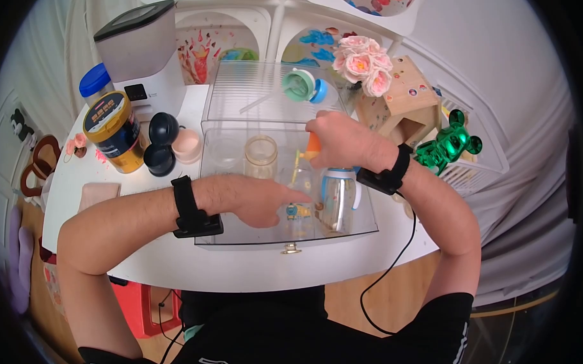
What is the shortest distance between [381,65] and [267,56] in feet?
1.402

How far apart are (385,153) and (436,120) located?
16.84 inches

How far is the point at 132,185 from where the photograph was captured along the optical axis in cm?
37.8

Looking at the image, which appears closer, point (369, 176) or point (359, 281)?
point (369, 176)

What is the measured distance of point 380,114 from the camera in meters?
0.516

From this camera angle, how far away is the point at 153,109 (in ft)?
1.282

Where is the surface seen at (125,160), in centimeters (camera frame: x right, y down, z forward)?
(-38.2, -4.6, 33.2)

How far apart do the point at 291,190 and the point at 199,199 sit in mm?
144

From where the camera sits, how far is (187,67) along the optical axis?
1.901ft

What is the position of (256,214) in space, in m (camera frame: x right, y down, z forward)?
(-0.042, 0.040, 0.233)

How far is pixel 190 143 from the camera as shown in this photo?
16.36 inches

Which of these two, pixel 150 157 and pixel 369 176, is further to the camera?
pixel 150 157

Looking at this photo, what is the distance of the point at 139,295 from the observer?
1.451 ft

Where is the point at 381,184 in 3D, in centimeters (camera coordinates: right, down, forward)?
(13.5, 0.5, 27.2)

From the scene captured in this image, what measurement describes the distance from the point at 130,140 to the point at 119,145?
31mm

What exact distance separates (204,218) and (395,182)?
25.0 cm

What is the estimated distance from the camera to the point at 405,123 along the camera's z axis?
604mm

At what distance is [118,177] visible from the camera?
0.359 meters

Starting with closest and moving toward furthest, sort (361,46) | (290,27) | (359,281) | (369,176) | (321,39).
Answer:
(369,176), (361,46), (290,27), (321,39), (359,281)

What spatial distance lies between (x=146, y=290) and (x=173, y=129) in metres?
0.599

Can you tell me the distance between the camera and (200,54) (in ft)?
1.793

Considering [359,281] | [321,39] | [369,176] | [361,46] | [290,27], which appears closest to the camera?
[369,176]

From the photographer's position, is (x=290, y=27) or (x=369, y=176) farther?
(x=290, y=27)
